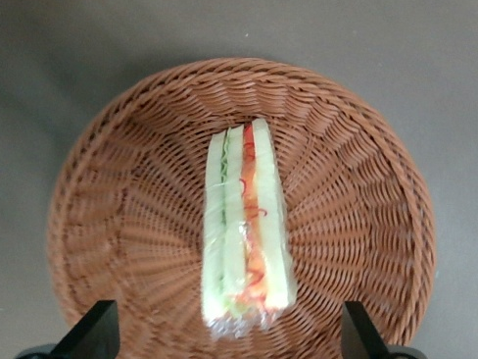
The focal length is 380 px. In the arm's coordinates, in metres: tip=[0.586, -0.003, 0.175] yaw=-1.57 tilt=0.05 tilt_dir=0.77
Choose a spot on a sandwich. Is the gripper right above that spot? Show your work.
Sandwich: pixel (244, 230)
Spot straight below the gripper: (242, 262)
Gap right in the image ≈ 0.000 m
Gap up in the image ≈ 0.016 m
Image right, in the arm's axes = (cos(yaw), sin(yaw)) = (cos(-1.57), sin(-1.57)) = (0.001, -1.000)
Image up, in the arm's axes = (-sin(yaw), cos(yaw)) = (1.000, 0.001)
Move = gap right × image right + gap up × image up = 0.000 × (0.001, -1.000) + 0.016 × (1.000, 0.001) = (0.016, 0.000) m
New position = tip + move = (0.586, -0.003) + (0.016, 0.000) = (0.602, -0.003) m
Length of the move = √(0.016² + 0.000²) = 0.016 m
Lined up (within 0.02 m)? 0.016 < 0.02, so yes
